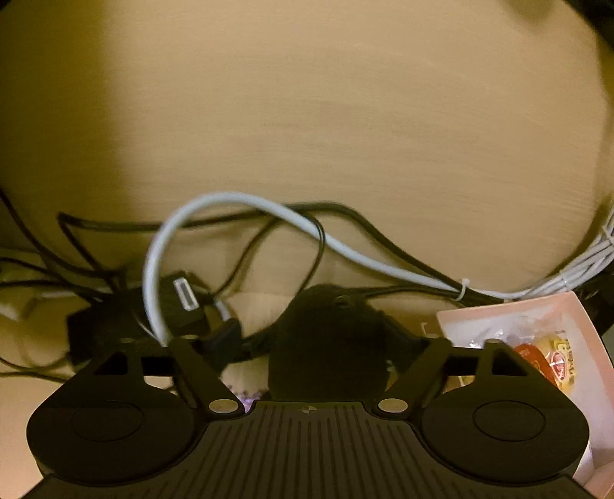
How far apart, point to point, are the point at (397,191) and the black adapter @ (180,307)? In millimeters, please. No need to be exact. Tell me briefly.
Somewhere around 168 millimeters.

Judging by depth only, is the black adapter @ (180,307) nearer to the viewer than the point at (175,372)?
no

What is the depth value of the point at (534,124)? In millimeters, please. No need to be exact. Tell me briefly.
It's roughly 146 millimeters from the lens.

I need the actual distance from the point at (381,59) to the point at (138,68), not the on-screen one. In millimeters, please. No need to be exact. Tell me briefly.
About 140 millimeters, straight-line.

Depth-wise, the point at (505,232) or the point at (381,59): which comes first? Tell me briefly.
Looks like the point at (381,59).

